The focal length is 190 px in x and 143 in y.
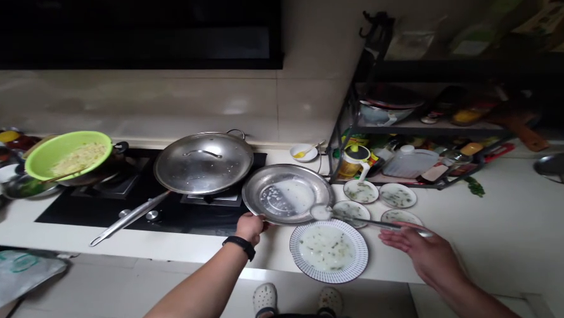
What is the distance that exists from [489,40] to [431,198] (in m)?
0.60

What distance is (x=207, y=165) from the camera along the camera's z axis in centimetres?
60.5

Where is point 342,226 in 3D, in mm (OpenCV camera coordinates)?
(179, 264, 570)

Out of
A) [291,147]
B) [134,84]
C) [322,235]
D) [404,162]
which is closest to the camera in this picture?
[322,235]

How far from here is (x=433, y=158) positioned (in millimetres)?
657

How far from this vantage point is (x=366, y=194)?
67.6 cm

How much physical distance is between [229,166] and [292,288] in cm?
113.5

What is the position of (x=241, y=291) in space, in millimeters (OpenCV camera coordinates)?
(-254, 1094, 1157)

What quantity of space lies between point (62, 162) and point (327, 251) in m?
1.00

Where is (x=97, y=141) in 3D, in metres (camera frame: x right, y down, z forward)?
(-0.696, -0.085, 0.710)

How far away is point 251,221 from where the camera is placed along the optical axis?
0.48 meters

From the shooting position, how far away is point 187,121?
0.94 meters

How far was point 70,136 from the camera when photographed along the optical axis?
650 millimetres

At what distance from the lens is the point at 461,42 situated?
41.5cm

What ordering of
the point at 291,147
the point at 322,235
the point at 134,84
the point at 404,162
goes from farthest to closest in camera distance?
the point at 134,84 > the point at 291,147 > the point at 404,162 > the point at 322,235

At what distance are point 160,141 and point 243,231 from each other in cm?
83.8

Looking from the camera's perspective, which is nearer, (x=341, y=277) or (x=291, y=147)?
(x=341, y=277)

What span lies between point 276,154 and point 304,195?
26.7 centimetres

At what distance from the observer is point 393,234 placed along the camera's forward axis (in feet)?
1.33

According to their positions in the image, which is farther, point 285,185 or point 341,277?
point 285,185

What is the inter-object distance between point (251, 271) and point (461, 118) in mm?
1471

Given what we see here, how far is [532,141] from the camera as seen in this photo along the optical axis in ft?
1.46
